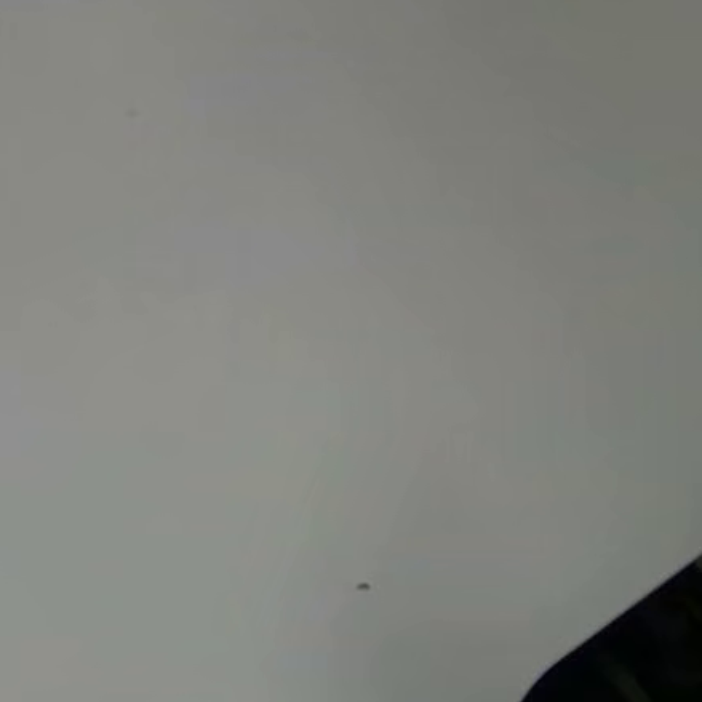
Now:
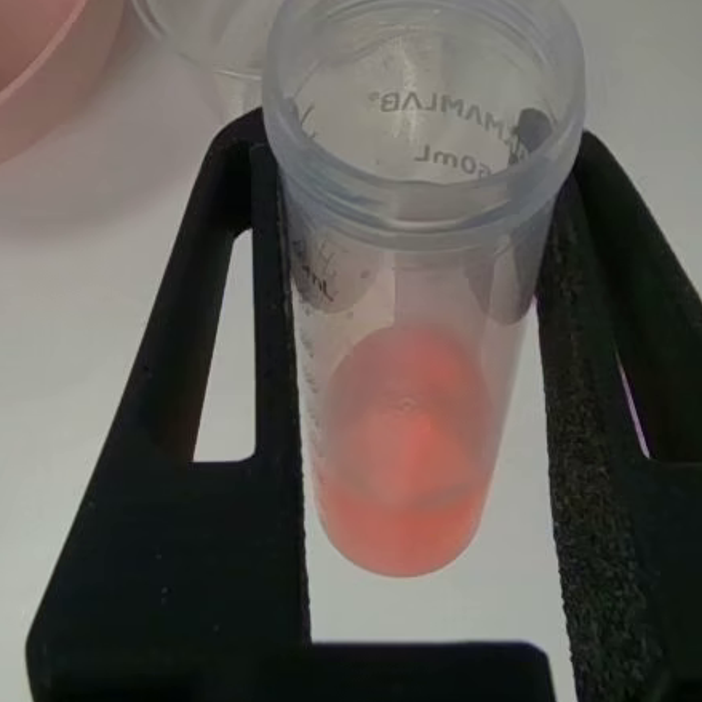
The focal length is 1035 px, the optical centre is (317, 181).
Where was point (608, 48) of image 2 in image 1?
out of view
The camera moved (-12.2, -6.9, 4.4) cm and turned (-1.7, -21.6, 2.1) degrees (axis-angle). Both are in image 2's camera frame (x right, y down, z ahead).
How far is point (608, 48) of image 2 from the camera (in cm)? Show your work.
In image 1: out of view, so can't triangulate
Depth by eye ≈ 34.7 cm
